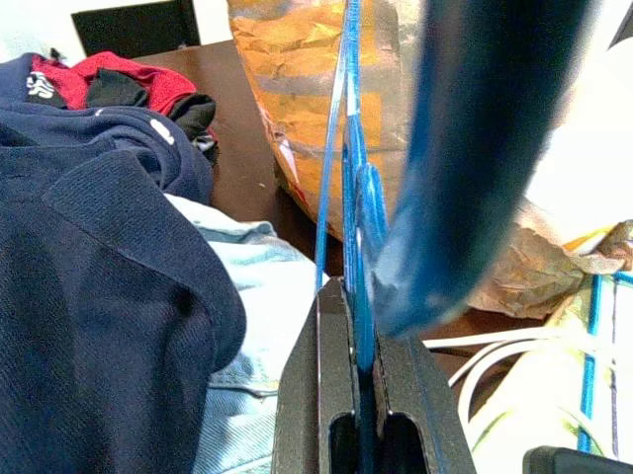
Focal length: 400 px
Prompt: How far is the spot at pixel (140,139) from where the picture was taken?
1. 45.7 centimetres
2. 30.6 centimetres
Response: 2.

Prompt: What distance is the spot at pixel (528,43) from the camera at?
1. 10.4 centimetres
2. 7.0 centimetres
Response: 2.

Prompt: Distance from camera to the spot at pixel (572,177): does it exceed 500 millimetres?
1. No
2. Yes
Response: 1.

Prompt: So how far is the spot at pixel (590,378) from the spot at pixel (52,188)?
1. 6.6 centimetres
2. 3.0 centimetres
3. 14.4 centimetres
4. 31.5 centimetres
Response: 4.

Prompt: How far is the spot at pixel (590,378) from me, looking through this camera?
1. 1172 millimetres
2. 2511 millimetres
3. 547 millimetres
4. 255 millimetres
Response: 4.

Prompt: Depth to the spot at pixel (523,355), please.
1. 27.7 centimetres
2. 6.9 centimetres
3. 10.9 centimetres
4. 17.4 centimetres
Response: 1.

